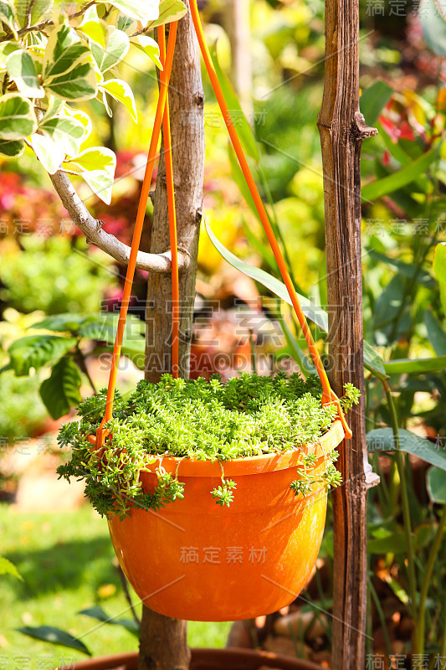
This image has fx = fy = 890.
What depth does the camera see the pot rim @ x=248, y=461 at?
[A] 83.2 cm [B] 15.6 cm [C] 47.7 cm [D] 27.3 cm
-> A
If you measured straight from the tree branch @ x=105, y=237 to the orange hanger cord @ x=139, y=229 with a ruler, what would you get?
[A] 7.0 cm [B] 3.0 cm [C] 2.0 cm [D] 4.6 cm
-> D
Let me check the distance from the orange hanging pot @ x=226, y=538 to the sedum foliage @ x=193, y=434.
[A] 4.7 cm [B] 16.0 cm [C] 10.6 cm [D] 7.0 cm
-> C
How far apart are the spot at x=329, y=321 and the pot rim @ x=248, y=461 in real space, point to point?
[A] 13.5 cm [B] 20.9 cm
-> B
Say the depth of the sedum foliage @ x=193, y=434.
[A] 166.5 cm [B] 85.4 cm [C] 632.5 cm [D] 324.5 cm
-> B
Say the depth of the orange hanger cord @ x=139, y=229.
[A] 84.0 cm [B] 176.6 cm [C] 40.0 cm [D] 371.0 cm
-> A
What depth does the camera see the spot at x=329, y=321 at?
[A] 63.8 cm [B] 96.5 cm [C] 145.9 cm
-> B
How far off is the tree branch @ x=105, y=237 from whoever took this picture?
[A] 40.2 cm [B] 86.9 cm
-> B
